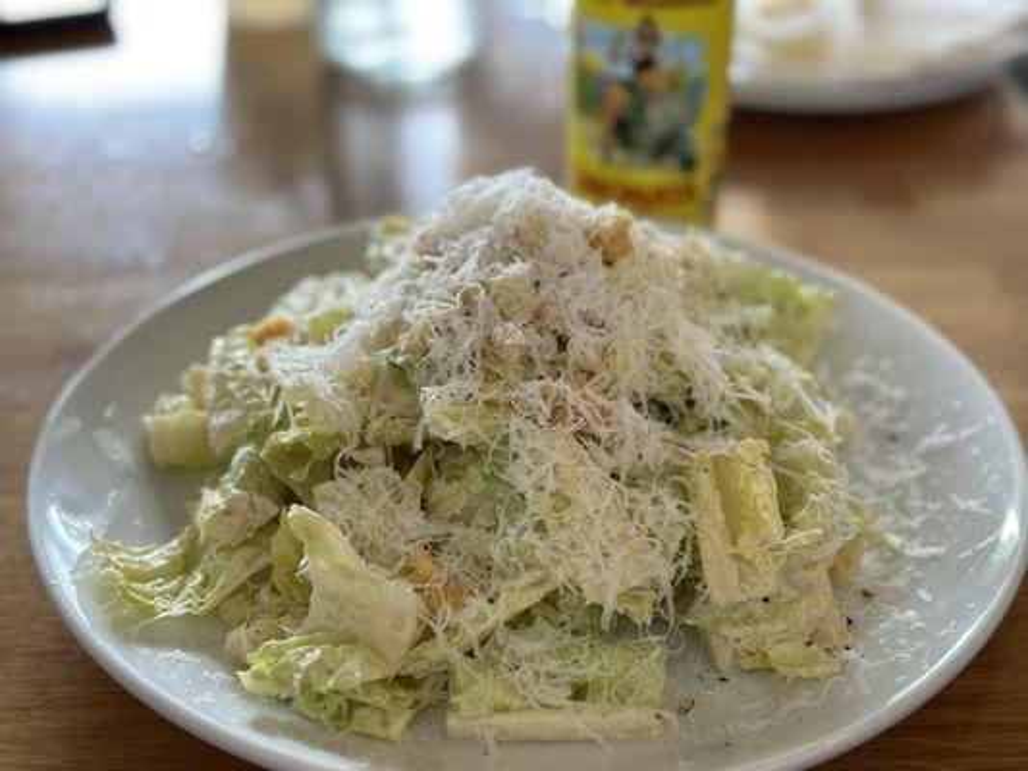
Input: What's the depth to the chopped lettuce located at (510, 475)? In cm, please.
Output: Maybe 50.5 centimeters.
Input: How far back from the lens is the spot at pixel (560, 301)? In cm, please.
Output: The spot at pixel (560, 301) sits about 52.8 centimeters away.
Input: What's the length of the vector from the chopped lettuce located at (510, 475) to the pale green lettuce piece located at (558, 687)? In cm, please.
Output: Roughly 5.5 centimeters.
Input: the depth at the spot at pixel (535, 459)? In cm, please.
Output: Estimated at 50.4 centimeters.
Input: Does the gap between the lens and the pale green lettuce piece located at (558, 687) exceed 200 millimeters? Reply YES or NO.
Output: YES
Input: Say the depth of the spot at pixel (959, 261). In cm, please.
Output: It's 71.8 centimeters away.
